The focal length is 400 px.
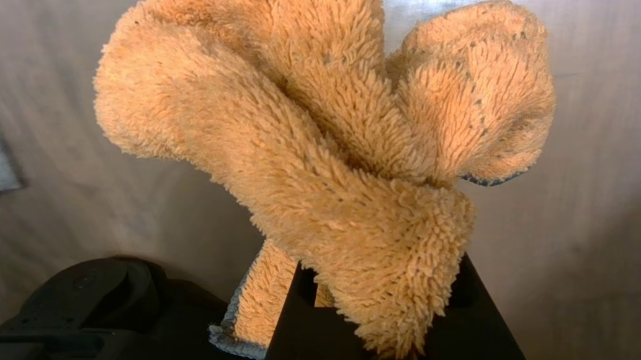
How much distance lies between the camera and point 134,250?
530 mm

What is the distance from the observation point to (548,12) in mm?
381

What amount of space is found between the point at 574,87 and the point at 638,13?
8.4 cm

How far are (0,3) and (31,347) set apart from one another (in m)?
0.34

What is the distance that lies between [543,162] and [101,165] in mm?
514

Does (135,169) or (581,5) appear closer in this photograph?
(581,5)

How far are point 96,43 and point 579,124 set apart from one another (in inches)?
20.49

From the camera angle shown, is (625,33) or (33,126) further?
(33,126)

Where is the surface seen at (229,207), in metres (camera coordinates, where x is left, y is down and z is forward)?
(0.112, 0.034, 0.494)

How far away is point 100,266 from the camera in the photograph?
18.74 inches

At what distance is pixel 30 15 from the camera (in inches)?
16.57

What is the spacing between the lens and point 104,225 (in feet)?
1.70

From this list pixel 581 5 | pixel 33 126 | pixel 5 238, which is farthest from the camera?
pixel 5 238

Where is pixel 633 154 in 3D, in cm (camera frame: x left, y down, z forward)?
(-34.8, -2.9, 42.4)

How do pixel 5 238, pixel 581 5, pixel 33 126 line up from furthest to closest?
pixel 5 238 → pixel 33 126 → pixel 581 5

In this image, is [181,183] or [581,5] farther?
[181,183]

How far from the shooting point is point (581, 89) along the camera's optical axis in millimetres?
407

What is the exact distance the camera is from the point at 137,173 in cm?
48.4

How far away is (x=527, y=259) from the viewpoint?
0.49m

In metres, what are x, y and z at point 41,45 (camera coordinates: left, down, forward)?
(0.291, -0.140, 0.432)

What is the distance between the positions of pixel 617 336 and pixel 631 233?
17.0cm

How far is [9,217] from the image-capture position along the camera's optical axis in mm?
523

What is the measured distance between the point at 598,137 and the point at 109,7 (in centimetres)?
53.1
